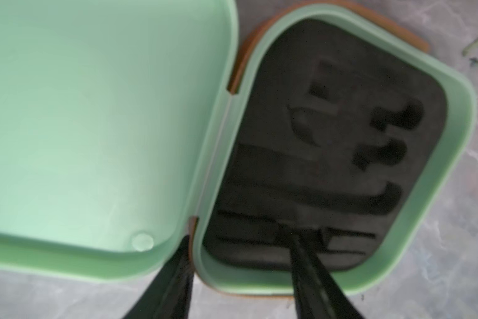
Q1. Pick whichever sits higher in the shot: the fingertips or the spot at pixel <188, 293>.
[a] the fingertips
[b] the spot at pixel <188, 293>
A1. a

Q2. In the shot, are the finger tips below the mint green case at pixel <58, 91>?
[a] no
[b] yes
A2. b

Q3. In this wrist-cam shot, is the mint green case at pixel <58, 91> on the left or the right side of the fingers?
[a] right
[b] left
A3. b

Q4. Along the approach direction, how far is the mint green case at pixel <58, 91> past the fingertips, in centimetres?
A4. 0.6 cm

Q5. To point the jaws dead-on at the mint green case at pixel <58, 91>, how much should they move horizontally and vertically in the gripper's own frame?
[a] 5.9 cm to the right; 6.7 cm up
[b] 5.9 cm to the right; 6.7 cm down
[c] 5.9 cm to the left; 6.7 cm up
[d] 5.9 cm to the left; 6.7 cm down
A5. c

